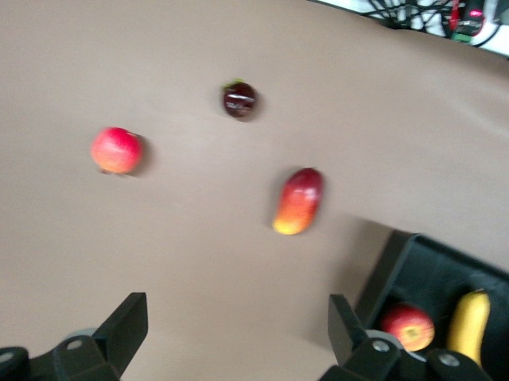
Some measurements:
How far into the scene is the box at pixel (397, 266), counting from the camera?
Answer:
approx. 44.9 cm
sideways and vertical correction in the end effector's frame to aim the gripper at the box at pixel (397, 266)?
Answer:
right 21.5 cm, down 6.9 cm
